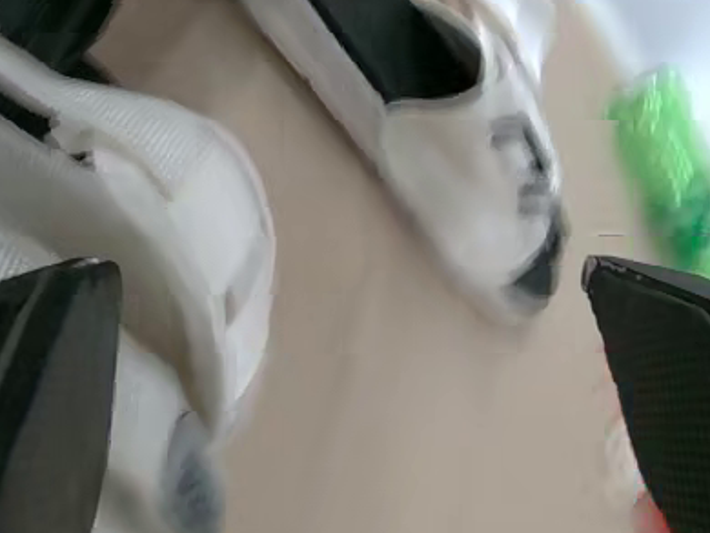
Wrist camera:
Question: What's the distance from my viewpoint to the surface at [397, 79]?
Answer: That's 11.6 inches.

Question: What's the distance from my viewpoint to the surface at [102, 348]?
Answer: That's 3.5 inches.

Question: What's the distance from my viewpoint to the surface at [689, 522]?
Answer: That's 3.3 inches.

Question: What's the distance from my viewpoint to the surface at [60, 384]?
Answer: That's 2.8 inches.

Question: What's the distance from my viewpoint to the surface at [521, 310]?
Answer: That's 14.4 inches.

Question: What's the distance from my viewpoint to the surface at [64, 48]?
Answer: That's 5.8 inches.

